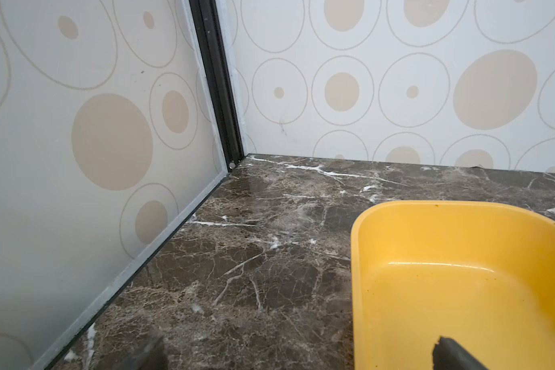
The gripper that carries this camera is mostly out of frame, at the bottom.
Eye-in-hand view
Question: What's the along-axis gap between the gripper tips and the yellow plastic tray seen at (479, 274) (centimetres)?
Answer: 12.6 centimetres ahead.

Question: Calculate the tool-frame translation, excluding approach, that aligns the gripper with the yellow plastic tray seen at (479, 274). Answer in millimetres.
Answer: To line the gripper up with the yellow plastic tray seen at (479, 274) in its own frame, it should move 164 millimetres right and 78 millimetres down.

